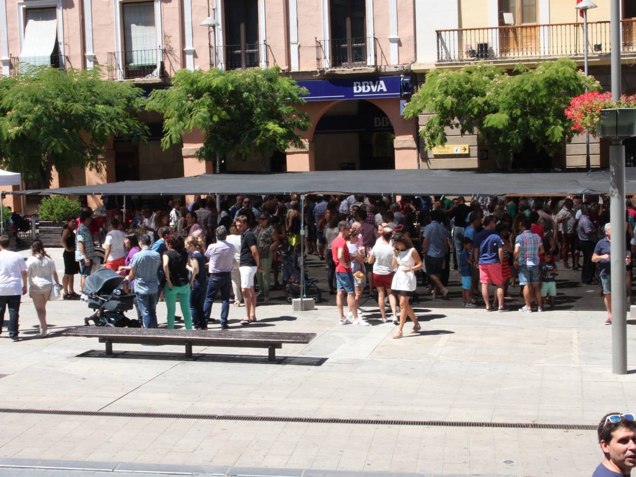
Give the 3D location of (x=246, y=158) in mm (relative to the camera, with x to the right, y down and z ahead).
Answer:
(-2063, -2307, 24518)

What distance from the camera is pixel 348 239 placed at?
1344 cm

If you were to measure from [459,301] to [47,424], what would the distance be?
8.78 meters

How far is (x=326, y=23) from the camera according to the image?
1069 inches

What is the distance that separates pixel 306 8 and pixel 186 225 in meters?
12.1

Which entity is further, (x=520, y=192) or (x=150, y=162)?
(x=150, y=162)

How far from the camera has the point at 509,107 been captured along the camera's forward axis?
20604 millimetres

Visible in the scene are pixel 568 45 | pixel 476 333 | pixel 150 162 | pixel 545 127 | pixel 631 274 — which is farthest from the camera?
pixel 150 162

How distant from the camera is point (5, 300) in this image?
1222 cm

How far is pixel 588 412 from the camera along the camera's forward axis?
8.52 metres

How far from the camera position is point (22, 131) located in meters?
24.9

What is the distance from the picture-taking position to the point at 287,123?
80.7ft

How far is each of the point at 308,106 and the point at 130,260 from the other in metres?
14.5

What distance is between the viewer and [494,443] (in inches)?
299

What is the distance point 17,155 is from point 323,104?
956 cm

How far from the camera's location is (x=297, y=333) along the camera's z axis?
11297 millimetres

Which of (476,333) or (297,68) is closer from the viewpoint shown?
(476,333)

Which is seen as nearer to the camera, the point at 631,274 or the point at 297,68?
the point at 631,274

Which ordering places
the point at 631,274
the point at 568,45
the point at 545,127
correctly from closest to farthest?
the point at 631,274, the point at 545,127, the point at 568,45

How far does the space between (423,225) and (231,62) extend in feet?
40.2

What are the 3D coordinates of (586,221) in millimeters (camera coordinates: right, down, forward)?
(5192, -322, 16462)

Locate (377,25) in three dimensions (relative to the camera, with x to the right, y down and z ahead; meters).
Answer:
(1.86, -6.73, 26.90)

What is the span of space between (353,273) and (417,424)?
211 inches
